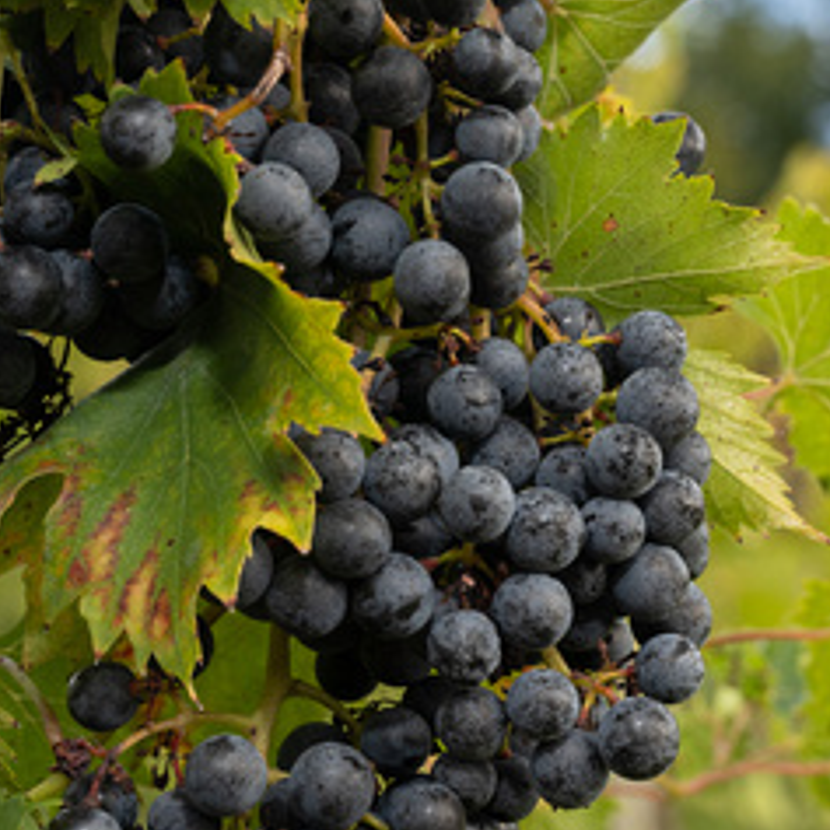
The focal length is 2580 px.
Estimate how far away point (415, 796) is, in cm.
46.1
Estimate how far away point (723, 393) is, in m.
0.543
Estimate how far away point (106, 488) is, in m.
0.464
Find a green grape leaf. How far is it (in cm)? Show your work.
Position in the image: (642, 222)
Edge pixels: (523, 166), (768, 285)
Size in pixels = sqrt((768 - 523)^2 + (285 - 166)^2) = 272 px
Physical size: about 5.5 cm
Depth = focal length * physical size / size in pixels = 2580 * 5.5 / 272 = 52.2 cm
